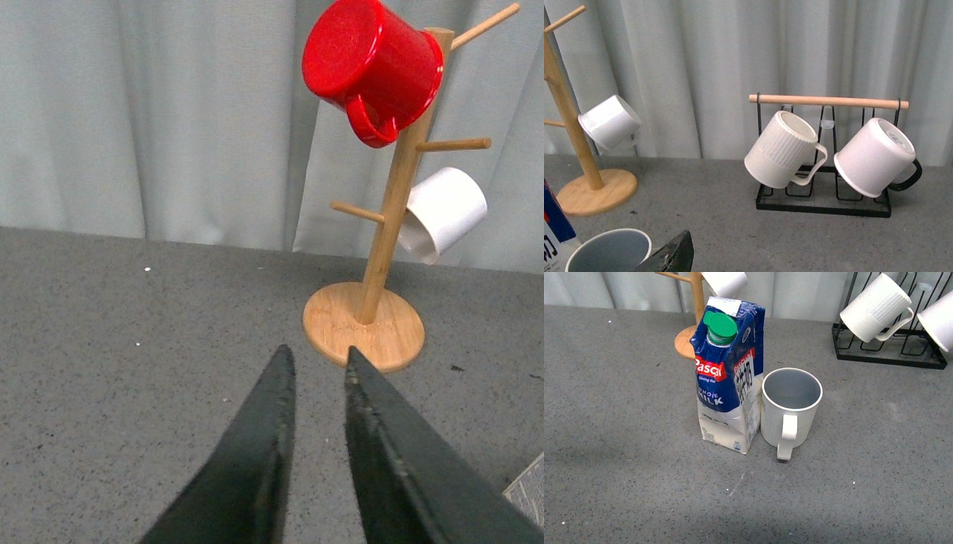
0.095 m forward along the gripper axis — would that still leave it short of the cup at pixel [608, 259]?
A) Yes
B) No
A)

Move the end effector until it points at the cup at pixel [608, 259] — how far in each direction, sideways and vertical?
A) 0.217 m left / 0.206 m up
B) 0.217 m right / 0.206 m down
C) 0.217 m left / 0.206 m down
D) 0.217 m right / 0.206 m up
C)

